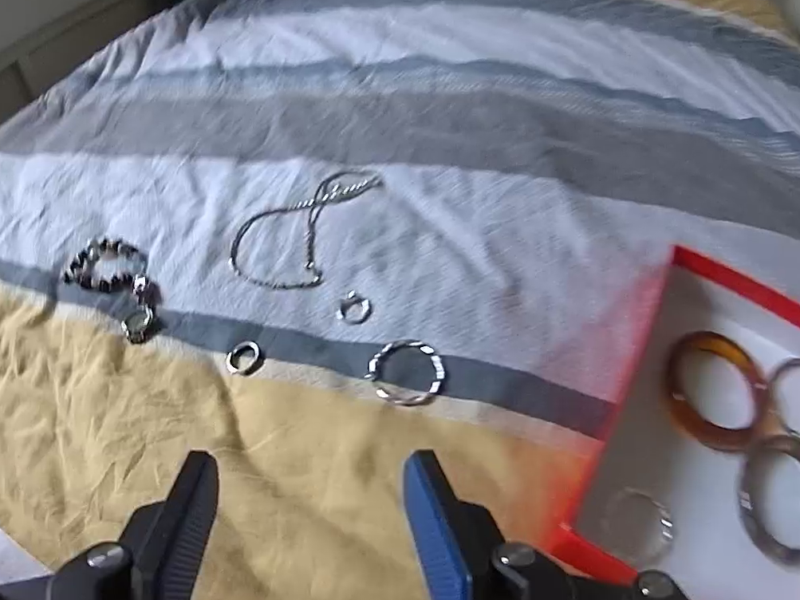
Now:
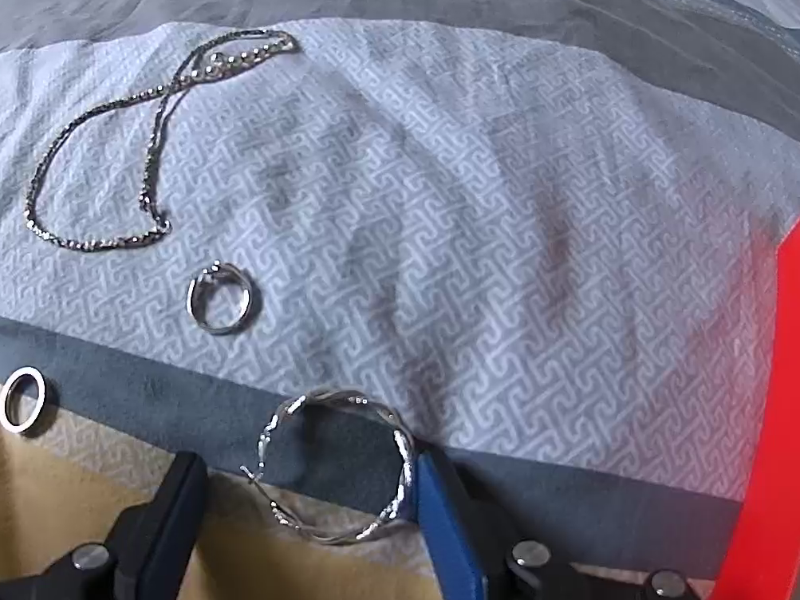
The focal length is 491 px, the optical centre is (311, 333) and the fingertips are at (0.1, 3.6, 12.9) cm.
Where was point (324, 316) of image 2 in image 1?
[402, 311]
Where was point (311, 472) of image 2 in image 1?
[394, 374]
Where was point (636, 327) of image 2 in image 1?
[550, 321]
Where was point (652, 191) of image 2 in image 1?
[572, 259]
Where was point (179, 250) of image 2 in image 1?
[331, 289]
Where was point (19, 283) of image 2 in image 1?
[235, 301]
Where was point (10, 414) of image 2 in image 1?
[234, 364]
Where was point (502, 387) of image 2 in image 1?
[483, 336]
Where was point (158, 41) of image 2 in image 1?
[295, 171]
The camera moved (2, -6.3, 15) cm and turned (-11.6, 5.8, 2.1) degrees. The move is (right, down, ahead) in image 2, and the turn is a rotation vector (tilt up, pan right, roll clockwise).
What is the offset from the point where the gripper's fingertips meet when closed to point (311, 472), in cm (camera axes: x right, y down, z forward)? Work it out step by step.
Same point in image 1: (394, 374)
Lens distortion: small
With the camera's turn undone = (394, 374) rotated by (11.6, -5.8, -2.1) degrees = (343, 272)
Parallax in y = 272 - 472 = -200 px
Pixels from centre = 272 - 333 = -61 px
Depth = (focal length * move down - pixels from centre * move ahead) / parallax = (491 * (-6.3) - (-61) * 15) / (-200) = (-3093.3 - (-915)) / (-200) = -2178.3 / (-200) = 10.9 cm
Right of the camera = (x - centre x) * depth / focal length = (311 - 311) * 10.9 / 491 = 0.0 cm
Down from the camera = (y - centre y) * depth / focal length = (472 - 333) * 10.9 / 491 = 3.1 cm
Offset = (right, down, depth) - fingertips = (0.0, 3.1, 10.9) - (0.1, 3.6, 12.9) = (-0.1, -0.5, -2.0) cm
Between the fingers? yes
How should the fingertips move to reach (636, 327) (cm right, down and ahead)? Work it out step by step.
Same point in image 1: (550, 321)
Lens distortion: too large to triangulate
Estimated depth ≈ 11.6 cm
Right of the camera ≈ 9.1 cm
Down from the camera ≈ -0.2 cm
Offset = (right, down, depth) - fingertips = (9.1, -0.2, 11.6) - (0.1, 3.6, 12.9) = (9.0, -3.8, -1.3) cm
Between the fingers? no
